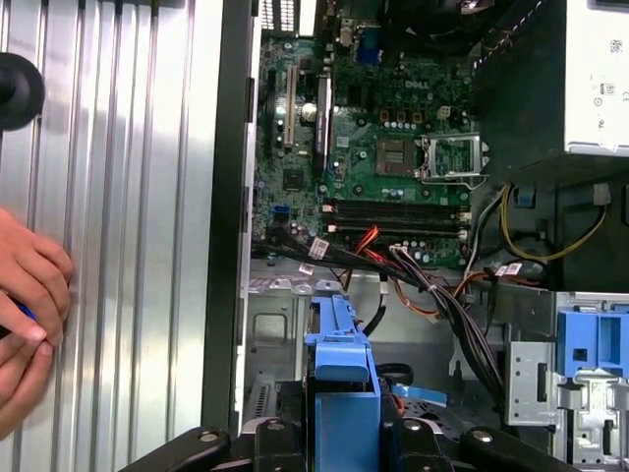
A string stretched from the spot at (161, 101) to the silver cage at (532, 385) would measure 0.449m.
As for the spot at (487, 367) and the carrier at (343, 372), the farther away is the spot at (487, 367).
Of the two, the spot at (194, 52) and the silver cage at (532, 385), the one nearest the camera is the silver cage at (532, 385).
Between the spot at (467, 128) and the carrier at (343, 372), the distance is 0.386m.
As the crow flies, the spot at (194, 52) to the spot at (145, 345) is 0.333m.
The distance between the lens and the spot at (314, 32) is 0.416m.
The distance from the camera to the spot at (145, 345) is 0.427m.
